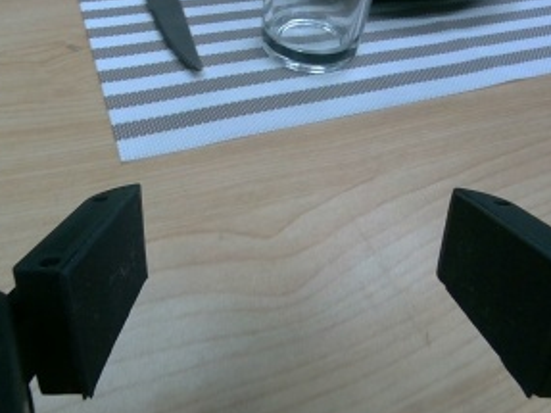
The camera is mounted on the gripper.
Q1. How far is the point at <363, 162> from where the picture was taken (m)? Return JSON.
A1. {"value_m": 0.199}

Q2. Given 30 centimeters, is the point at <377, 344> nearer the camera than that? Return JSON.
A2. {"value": true}

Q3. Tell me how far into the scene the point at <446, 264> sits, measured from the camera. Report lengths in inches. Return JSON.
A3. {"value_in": 4.0}

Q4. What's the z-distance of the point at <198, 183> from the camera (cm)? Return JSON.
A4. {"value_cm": 18.0}

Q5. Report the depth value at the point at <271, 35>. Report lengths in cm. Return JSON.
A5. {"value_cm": 23.1}

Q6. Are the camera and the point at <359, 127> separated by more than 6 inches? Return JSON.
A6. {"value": true}

